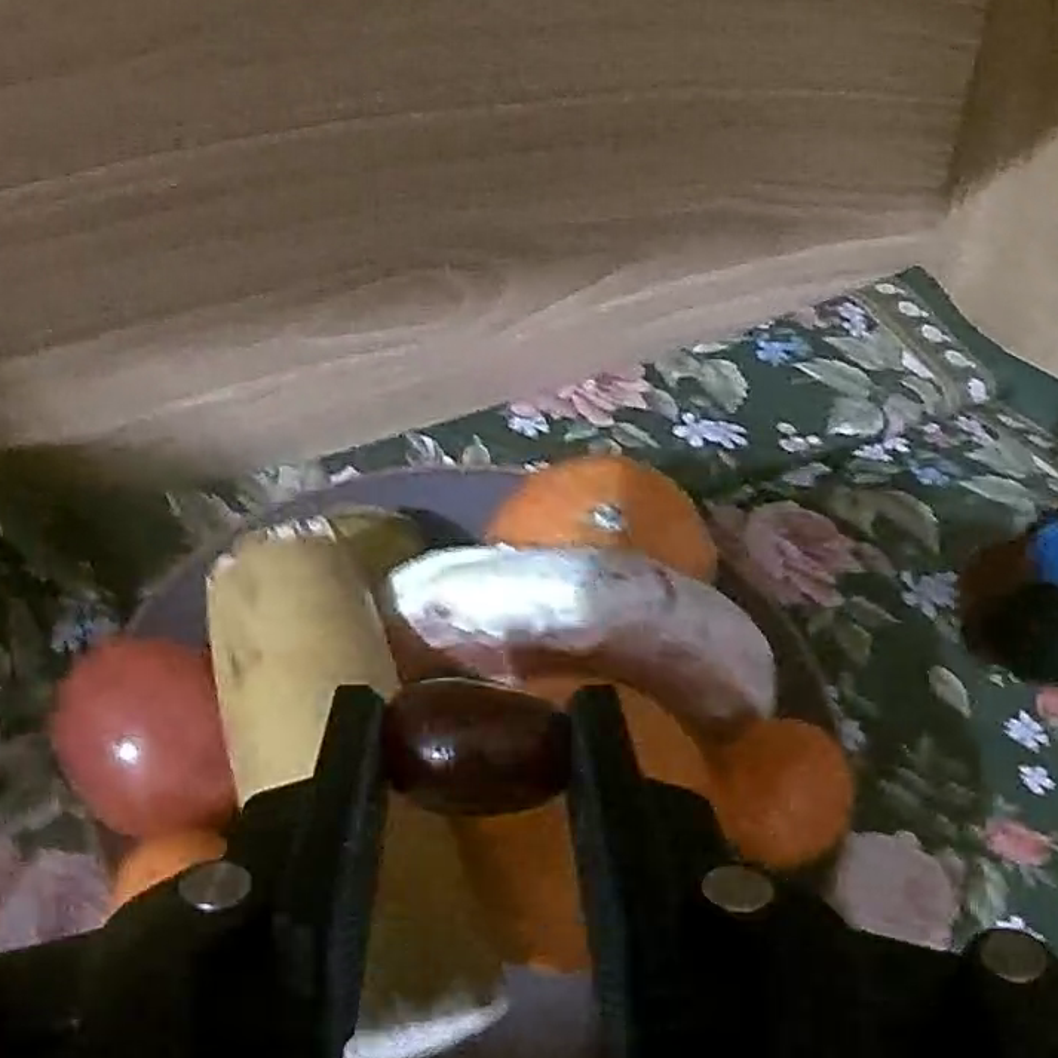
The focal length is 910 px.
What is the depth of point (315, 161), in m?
0.278
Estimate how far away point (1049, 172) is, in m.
0.349
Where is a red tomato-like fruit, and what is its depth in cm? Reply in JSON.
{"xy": [137, 733], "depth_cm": 18.3}
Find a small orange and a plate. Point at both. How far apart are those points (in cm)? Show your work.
Small orange: pixel (591, 499), depth ≈ 24.8 cm
Plate: pixel (540, 1055), depth ≈ 17.3 cm
Offset in the image plane ≈ 12.4 cm
Depth offset = 24.8 - 17.3 = 7.5 cm
Distance = √(offset in the image plane² + depth offset²) = √(12.4² + 7.5²) = 14.5 cm
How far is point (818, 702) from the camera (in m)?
0.239
